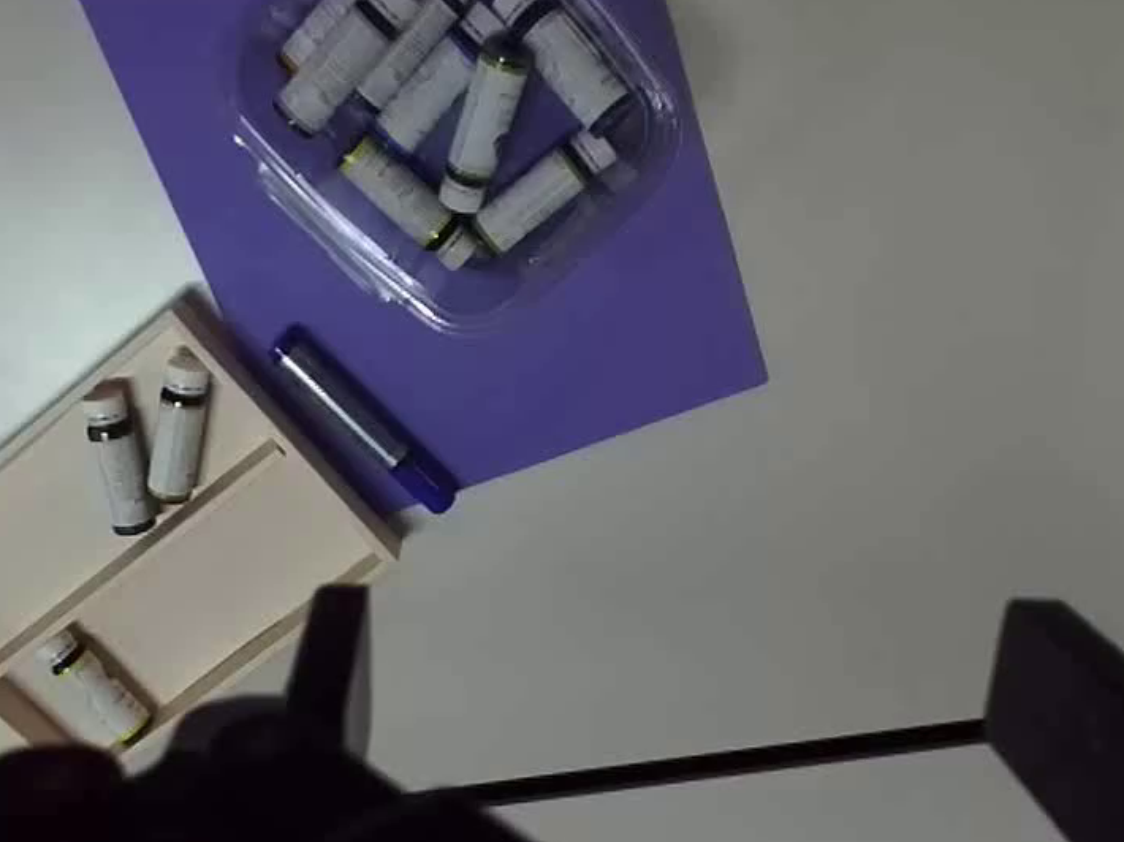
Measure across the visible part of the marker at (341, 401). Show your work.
Real span ≈ 12.9 cm
Opposite edges: (278, 338), (448, 508)
Span in pixels = √((448 - 278)² + (508 - 338)²) = 240 px
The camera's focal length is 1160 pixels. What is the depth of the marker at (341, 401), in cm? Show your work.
Depth = focal length · real span / span in pixels = 1160 · 12.9 / 240 = 62.4 cm
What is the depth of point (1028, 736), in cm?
15.2
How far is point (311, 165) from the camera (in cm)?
56.4
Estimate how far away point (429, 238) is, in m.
0.571
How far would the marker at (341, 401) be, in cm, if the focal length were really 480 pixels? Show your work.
Depth = focal length · real span / span in pixels = 480 · 12.9 / 240 = 25.8 cm
